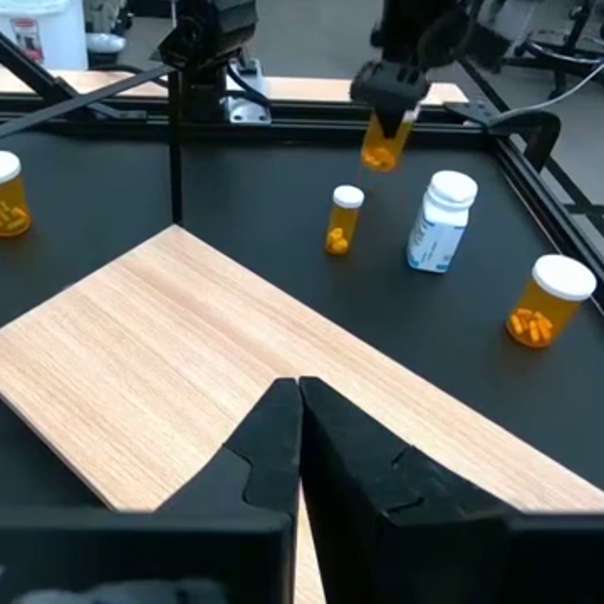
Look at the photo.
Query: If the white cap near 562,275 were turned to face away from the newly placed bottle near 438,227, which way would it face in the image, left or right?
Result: right
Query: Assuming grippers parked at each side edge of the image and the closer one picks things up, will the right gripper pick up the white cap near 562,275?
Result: yes
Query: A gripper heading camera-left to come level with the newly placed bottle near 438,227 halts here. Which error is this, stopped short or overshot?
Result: overshot
